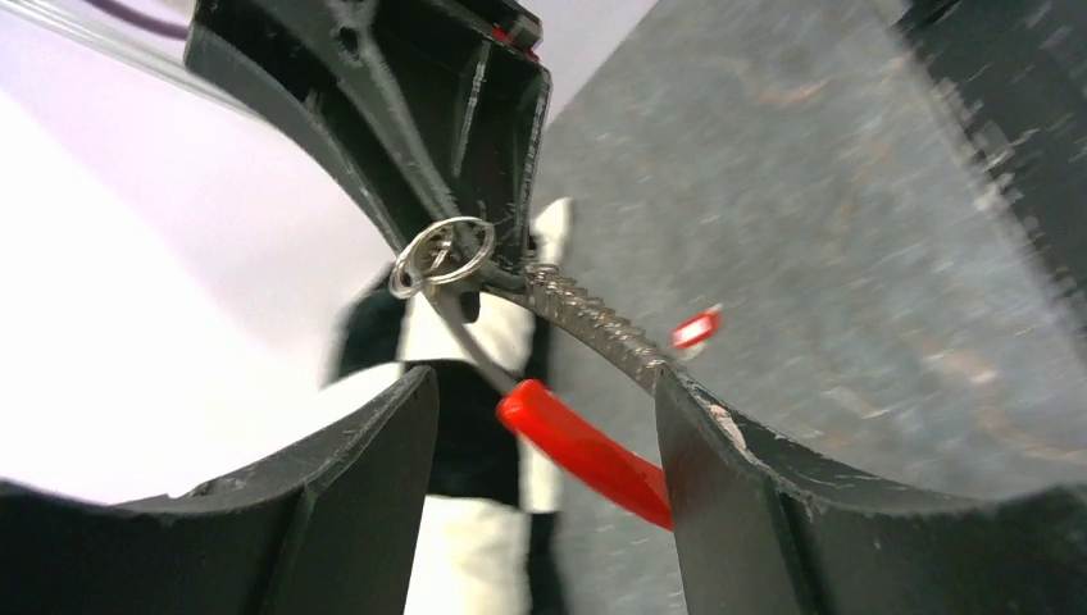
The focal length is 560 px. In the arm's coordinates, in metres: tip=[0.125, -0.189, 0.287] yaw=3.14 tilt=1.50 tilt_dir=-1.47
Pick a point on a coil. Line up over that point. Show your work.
Coil: at (596, 327)
Going straight down, the gripper lands at: (997, 504)
Error right in the picture ~ -0.010 m
Error up in the picture ~ 0.030 m
Picture right, in the arm's axes = (cos(yaw), sin(yaw)) = (cos(3.14), sin(3.14)) = (-1.000, 0.002)
Picture up, in the arm's axes = (-sin(yaw), cos(yaw)) = (-0.002, -1.000)
Move = error right * picture right + error up * picture up = -0.010 * (-1.000, 0.002) + 0.030 * (-0.002, -1.000) = (0.010, -0.030) m
Target = tip + move = (0.125, -0.189) + (0.010, -0.030) = (0.135, -0.219) m
Distance to move = sqrt(0.010**2 + (-0.030)**2) = 0.032 m
Lined up before moving (within 0.02 m)? 0.032 >= 0.02, so no
